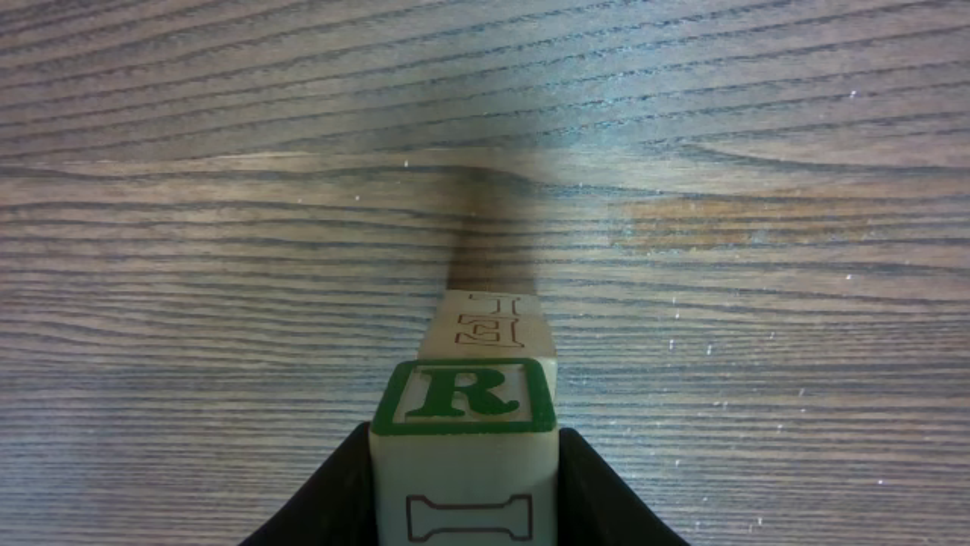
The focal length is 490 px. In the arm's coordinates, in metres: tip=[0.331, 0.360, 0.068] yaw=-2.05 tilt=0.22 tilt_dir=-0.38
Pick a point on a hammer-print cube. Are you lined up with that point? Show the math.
Hammer-print cube: pixel (463, 426)
Where the gripper would land: (479, 451)
Error right in the image ~ -0.002 m
Error up in the image ~ 0.012 m
Image right, in the arm's axes = (cos(yaw), sin(yaw)) = (cos(-2.05), sin(-2.05)) = (-0.461, -0.887)
Image up, in the arm's axes = (-sin(yaw), cos(yaw)) = (0.887, -0.461)
Move = error right * image right + error up * image up = -0.002 * (-0.461, -0.887) + 0.012 * (0.887, -0.461) = (0.012, -0.004) m
Goal = tip + move = (0.331, 0.360) + (0.012, -0.004) = (0.343, 0.356) m
Distance to move = sqrt(0.012**2 + (-0.004)**2) = 0.013 m
Lined up (within 0.02 m)? 0.013 < 0.02, so yes
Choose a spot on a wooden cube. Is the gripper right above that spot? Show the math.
Wooden cube: pixel (490, 325)
Where the gripper would land: (479, 451)
Error right in the image ~ 0.002 m
Error up in the image ~ 0.014 m
Image right, in the arm's axes = (cos(yaw), sin(yaw)) = (cos(-2.05), sin(-2.05)) = (-0.461, -0.887)
Image up, in the arm's axes = (-sin(yaw), cos(yaw)) = (0.887, -0.461)
Move = error right * image right + error up * image up = 0.002 * (-0.461, -0.887) + 0.014 * (0.887, -0.461) = (0.011, -0.008) m
Goal = tip + move = (0.331, 0.360) + (0.011, -0.008) = (0.342, 0.352) m
Distance to move = sqrt(0.011**2 + (-0.008)**2) = 0.014 m
Lined up (within 0.02 m)? 0.014 < 0.02, so yes
